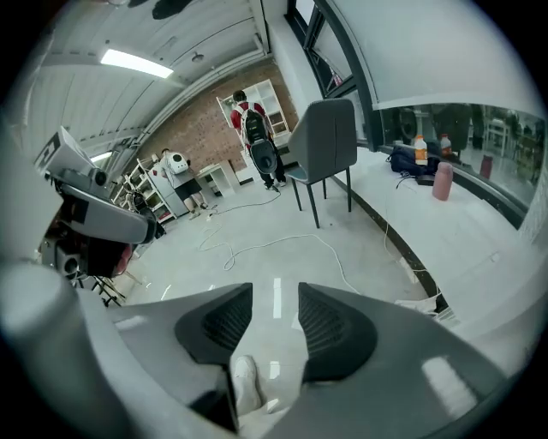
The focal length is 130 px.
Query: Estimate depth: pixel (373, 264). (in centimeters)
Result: Approximately 60.3 centimeters.
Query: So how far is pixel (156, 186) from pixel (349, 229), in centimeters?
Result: About 430.8 centimeters apart.
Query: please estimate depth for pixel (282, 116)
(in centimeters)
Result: 229.4 centimeters from the camera.
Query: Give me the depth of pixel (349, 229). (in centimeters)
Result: Close to 89.1 centimeters.
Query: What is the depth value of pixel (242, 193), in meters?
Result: Its depth is about 2.689 meters.
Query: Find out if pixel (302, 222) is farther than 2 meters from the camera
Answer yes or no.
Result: no
